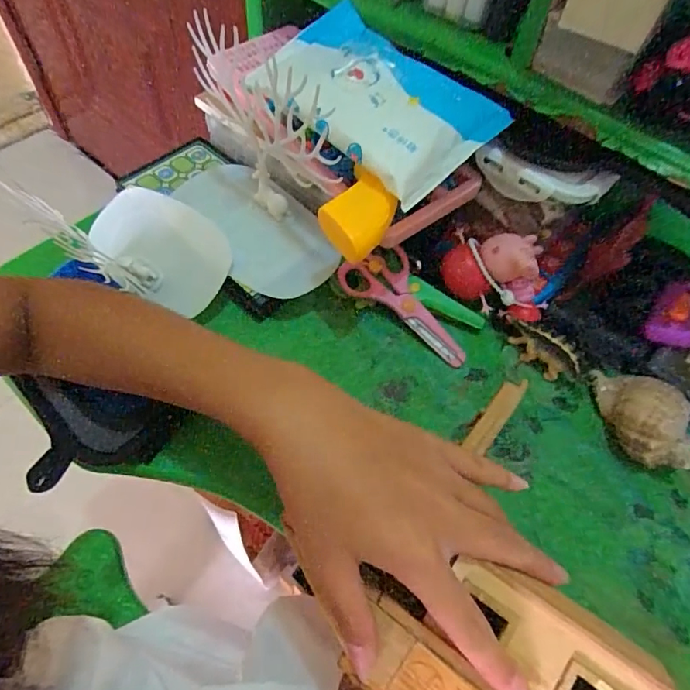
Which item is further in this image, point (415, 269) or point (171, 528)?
point (171, 528)

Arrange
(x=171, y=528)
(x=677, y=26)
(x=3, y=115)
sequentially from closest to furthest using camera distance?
1. (x=677, y=26)
2. (x=171, y=528)
3. (x=3, y=115)

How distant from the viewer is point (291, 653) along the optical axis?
369mm

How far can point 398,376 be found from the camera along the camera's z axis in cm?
37.7

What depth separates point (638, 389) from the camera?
35.1 centimetres

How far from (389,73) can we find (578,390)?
276mm

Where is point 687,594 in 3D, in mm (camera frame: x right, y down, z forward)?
(213, 155, 317)

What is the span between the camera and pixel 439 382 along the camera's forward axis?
0.38 metres

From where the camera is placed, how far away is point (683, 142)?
11.75 inches

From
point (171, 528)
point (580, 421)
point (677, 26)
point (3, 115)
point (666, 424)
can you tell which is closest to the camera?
point (677, 26)

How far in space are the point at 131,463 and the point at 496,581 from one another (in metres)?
0.23

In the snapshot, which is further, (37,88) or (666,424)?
(37,88)

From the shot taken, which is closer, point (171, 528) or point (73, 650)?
point (73, 650)

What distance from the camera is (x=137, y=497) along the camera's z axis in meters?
0.95

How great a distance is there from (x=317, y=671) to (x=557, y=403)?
26.4cm

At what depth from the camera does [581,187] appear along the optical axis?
0.34 meters

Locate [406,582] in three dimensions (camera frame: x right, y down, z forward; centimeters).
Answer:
(2.6, 10.1, 21.0)

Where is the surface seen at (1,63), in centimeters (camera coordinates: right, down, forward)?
(-102.5, -84.3, 135.0)

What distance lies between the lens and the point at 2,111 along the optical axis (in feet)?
4.61

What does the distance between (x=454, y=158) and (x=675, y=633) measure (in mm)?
325

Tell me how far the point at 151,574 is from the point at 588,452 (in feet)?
2.62

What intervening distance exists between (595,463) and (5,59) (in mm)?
1822

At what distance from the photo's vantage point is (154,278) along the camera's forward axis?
38.4cm
